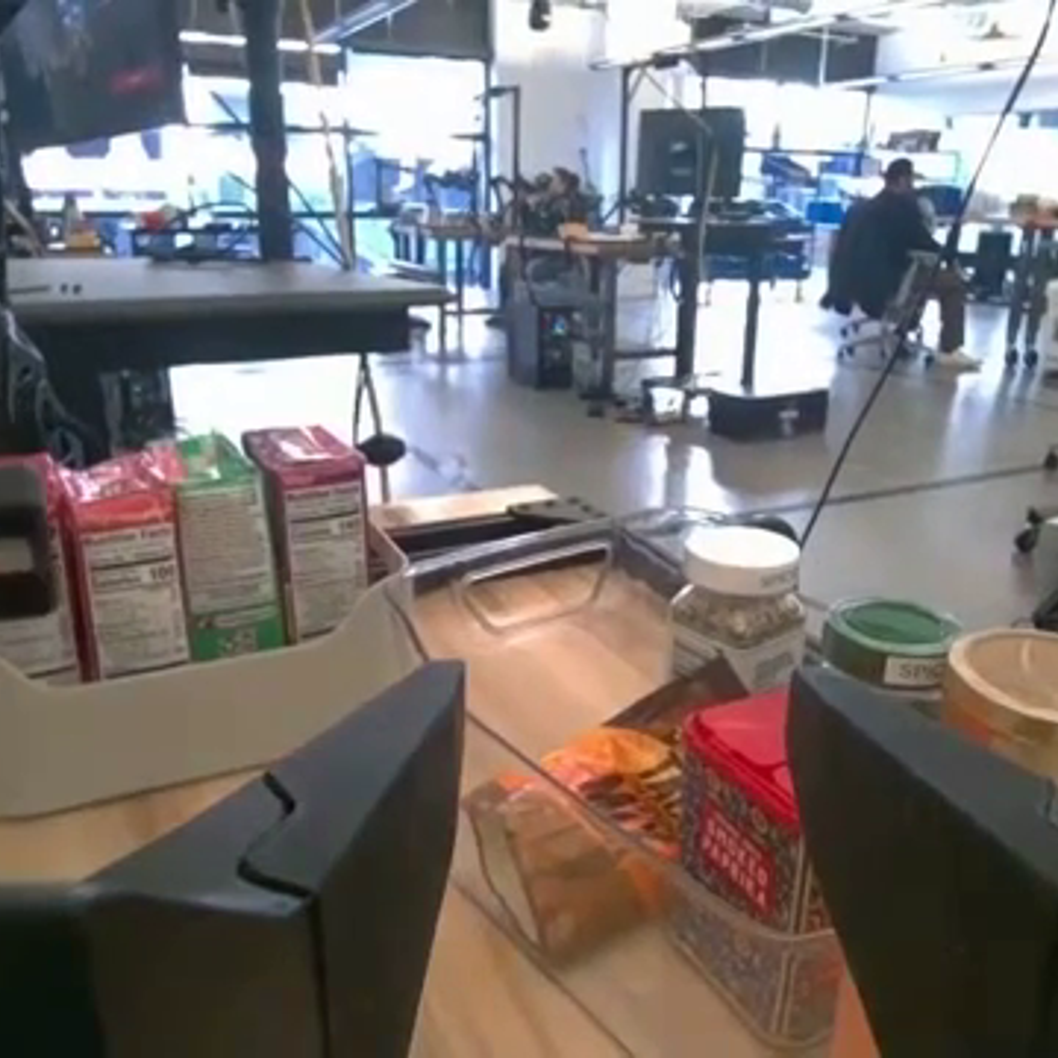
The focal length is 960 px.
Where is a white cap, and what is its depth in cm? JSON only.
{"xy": [745, 559], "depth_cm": 36.4}
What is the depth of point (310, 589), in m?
0.443
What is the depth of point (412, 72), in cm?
455.0
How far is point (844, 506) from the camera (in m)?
3.326
